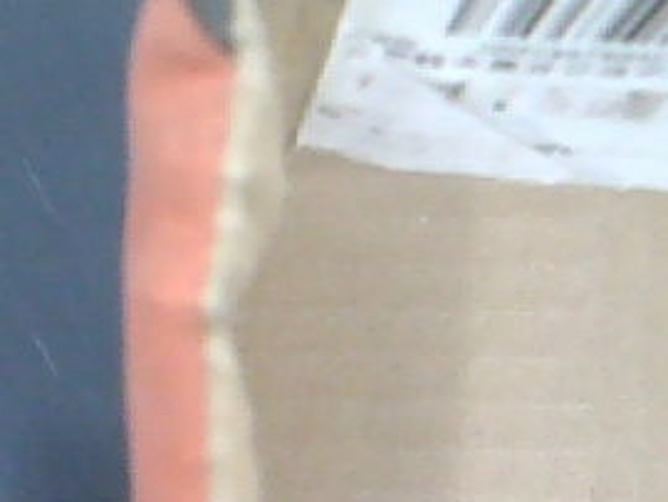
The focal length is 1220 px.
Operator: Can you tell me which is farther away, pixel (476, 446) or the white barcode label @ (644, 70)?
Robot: Pixel (476, 446)
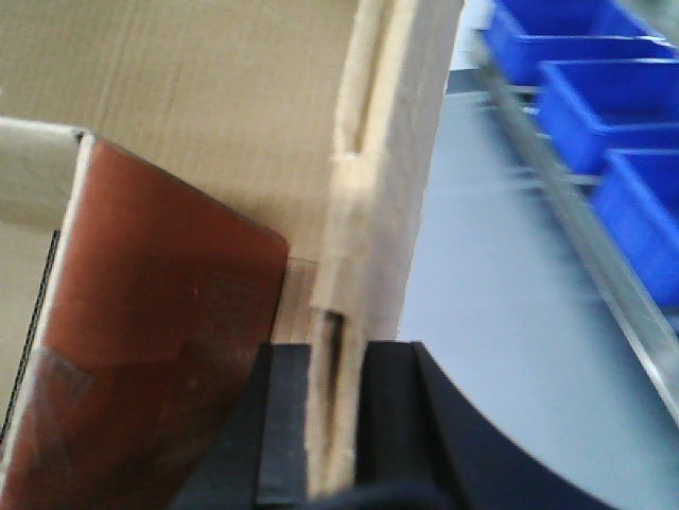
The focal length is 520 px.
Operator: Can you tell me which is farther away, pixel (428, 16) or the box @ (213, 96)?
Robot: The box @ (213, 96)
